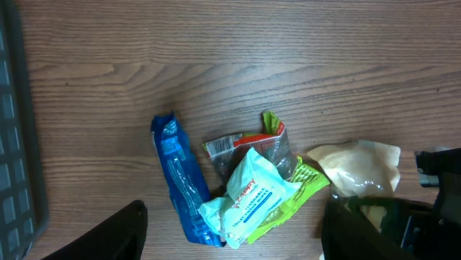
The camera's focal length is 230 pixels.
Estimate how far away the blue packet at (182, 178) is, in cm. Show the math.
Real size ≈ 17.4 cm
Edge pixels: (158, 116), (209, 244)
Size in the image = √((209 − 158)² + (244 − 116)²) = 138 px
Distance from the camera = focal length × real size / size in the image = 230 × 17.4 / 138 = 29.0 cm
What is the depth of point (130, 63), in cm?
30.7
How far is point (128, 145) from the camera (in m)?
0.321
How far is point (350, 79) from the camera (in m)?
0.326
